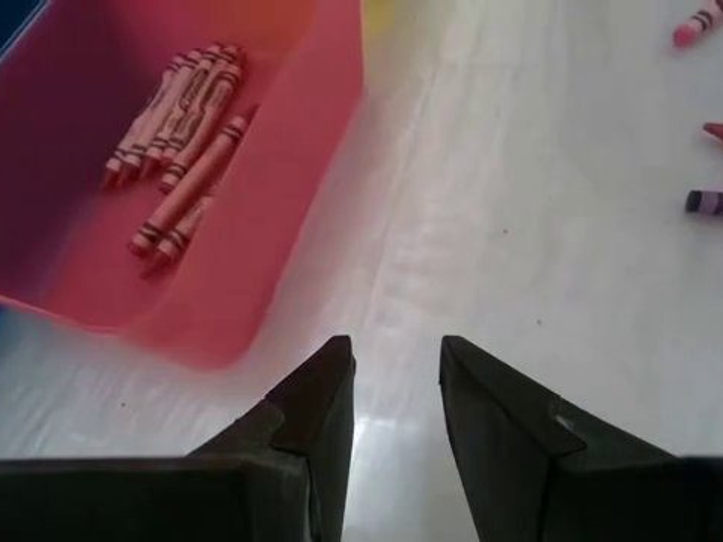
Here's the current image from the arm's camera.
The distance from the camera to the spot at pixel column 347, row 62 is 8in.
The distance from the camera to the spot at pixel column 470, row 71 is 9in.
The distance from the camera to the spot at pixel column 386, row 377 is 7in.
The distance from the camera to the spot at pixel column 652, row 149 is 8in.
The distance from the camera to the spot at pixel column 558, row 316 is 7in.
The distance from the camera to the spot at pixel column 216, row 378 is 7in.
